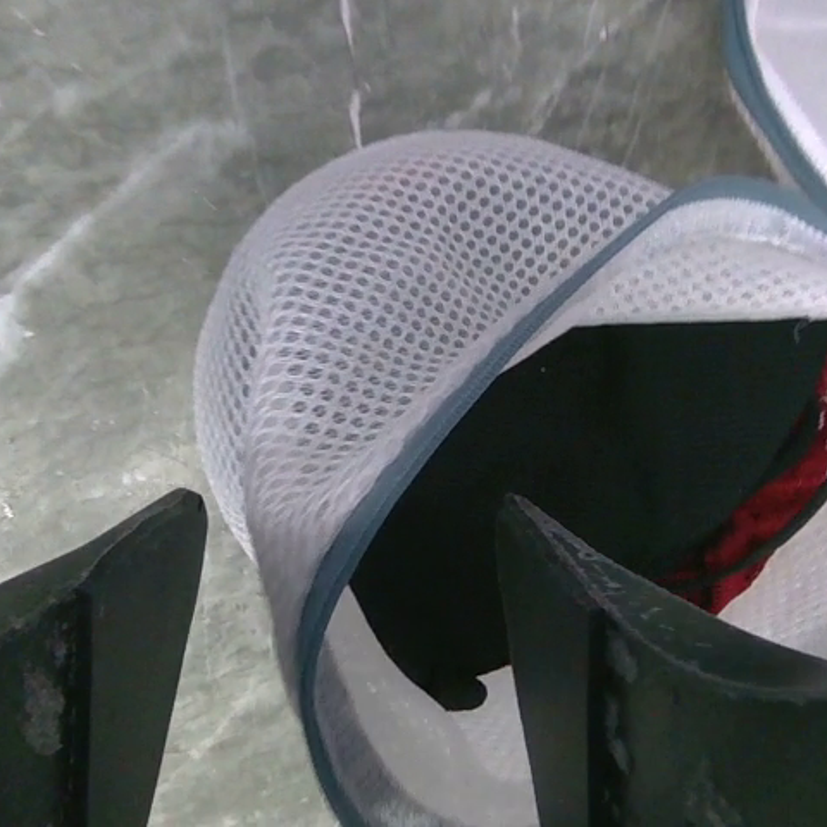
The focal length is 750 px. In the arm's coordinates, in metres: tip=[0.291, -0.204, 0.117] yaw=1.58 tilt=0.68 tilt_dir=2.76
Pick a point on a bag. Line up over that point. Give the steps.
Bag: at (474, 266)
Spot straight below the gripper: (348, 505)
Error right in the picture ~ 0.038 m
Error up in the picture ~ 0.045 m
Picture right, in the arm's axes = (cos(yaw), sin(yaw)) = (cos(1.58), sin(1.58)) = (-0.009, 1.000)
Picture up, in the arm's axes = (-sin(yaw), cos(yaw)) = (-1.000, -0.009)
Move = error right * picture right + error up * picture up = 0.038 * (-0.009, 1.000) + 0.045 * (-1.000, -0.009) = (-0.045, 0.038) m
Target = tip + move = (0.291, -0.204) + (-0.045, 0.038) = (0.246, -0.166) m
Length of the move = sqrt((-0.045)**2 + 0.038**2) = 0.059 m
Already lined up (within 0.02 m)? 0.059 >= 0.02, so no
